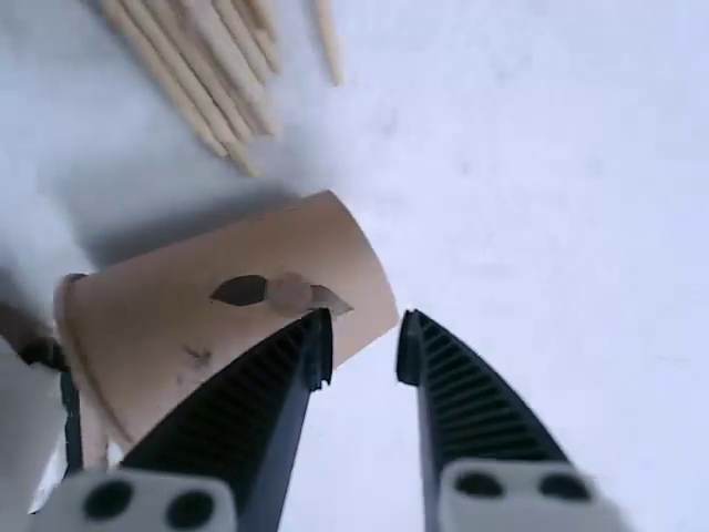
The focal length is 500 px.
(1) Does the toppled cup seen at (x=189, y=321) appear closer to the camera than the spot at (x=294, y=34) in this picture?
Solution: yep
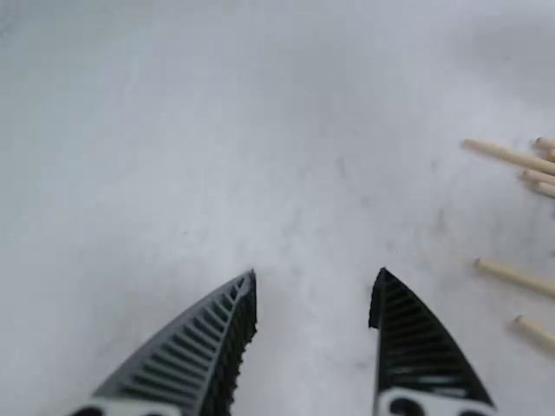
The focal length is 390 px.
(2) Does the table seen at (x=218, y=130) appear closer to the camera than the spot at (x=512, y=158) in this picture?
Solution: nope
